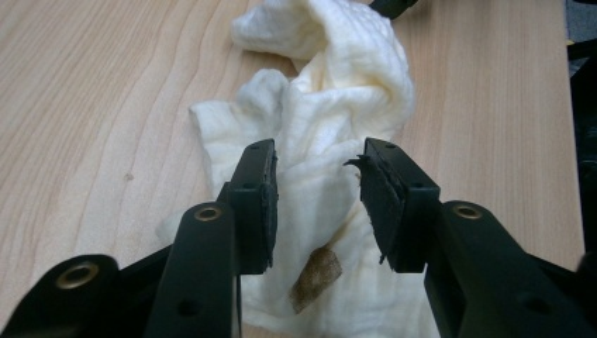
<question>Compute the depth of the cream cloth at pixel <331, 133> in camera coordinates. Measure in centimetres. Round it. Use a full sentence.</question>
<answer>From the viewpoint of this photo, the cream cloth at pixel <331, 133> is 14 centimetres away.</answer>
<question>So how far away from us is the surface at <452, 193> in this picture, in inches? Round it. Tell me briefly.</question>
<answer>The surface at <452, 193> sits 6 inches from the camera.</answer>
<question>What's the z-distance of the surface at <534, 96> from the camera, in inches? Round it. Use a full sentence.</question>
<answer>Relative to the camera, the surface at <534, 96> sits at a depth of 8 inches.</answer>
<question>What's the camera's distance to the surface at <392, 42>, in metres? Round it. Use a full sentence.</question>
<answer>The distance from the camera to the surface at <392, 42> is 0.16 metres.</answer>
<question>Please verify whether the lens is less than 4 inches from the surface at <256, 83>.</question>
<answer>no</answer>
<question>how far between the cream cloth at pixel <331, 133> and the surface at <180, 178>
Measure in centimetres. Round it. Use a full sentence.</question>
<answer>In the real scene, the cream cloth at pixel <331, 133> and the surface at <180, 178> are separated by 8 centimetres, point to point.</answer>
